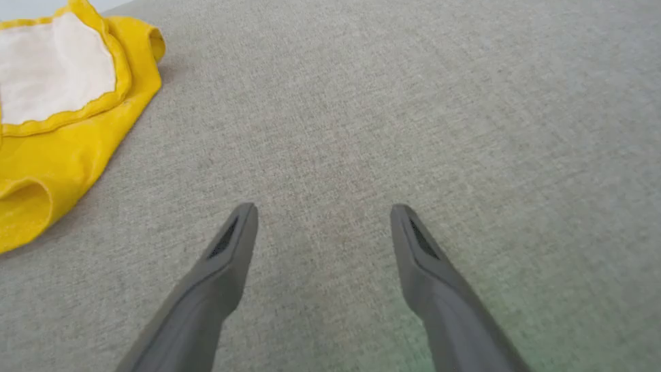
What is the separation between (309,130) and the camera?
0.143 meters

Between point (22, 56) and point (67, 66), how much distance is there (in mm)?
24

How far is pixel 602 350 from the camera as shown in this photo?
90 millimetres

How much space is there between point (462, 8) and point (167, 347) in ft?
0.685

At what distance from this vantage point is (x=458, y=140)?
13.1 cm

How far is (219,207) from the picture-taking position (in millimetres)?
127

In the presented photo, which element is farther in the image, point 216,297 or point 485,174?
point 485,174

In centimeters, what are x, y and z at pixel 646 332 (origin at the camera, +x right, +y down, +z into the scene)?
(8.6, 4.0, 9.0)

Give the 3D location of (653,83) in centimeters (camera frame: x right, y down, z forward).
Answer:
(13.6, -4.3, 13.7)

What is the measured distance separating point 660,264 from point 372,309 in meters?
0.087

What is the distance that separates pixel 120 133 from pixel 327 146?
0.099m

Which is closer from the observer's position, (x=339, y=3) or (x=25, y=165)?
(x=25, y=165)

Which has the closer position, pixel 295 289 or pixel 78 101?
pixel 295 289

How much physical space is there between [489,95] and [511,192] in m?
0.048

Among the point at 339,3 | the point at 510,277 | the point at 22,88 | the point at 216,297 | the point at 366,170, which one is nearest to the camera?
the point at 216,297

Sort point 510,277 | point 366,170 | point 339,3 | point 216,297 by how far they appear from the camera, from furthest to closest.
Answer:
point 339,3
point 366,170
point 510,277
point 216,297

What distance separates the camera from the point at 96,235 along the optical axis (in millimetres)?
128

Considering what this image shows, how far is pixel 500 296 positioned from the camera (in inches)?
3.93

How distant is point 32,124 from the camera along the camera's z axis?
15.6 cm

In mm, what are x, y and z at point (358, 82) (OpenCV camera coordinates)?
(13, -49, 157)

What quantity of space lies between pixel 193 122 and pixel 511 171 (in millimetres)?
136

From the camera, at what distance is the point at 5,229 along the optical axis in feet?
0.409

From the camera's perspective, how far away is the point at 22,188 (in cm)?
13.0
